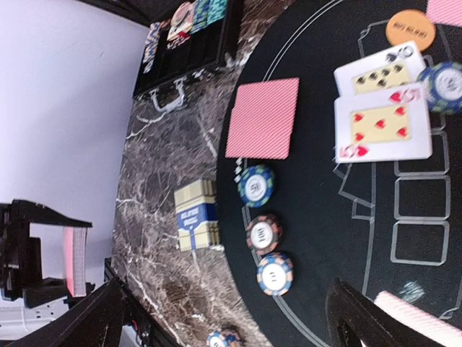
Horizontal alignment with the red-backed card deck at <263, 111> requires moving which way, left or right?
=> right
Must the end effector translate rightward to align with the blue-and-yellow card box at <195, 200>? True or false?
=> False.
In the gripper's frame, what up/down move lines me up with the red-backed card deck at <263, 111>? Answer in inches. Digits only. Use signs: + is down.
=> -1.3
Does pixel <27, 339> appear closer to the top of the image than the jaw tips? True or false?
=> False.
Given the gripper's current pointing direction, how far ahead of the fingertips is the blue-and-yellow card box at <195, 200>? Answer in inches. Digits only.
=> 8.5
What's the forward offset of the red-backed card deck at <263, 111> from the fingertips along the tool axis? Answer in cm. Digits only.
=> 21.0
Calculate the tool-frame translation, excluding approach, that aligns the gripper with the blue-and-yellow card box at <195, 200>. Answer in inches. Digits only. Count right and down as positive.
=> [-1.6, 3.3]
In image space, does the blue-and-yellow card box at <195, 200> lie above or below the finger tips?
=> Above.
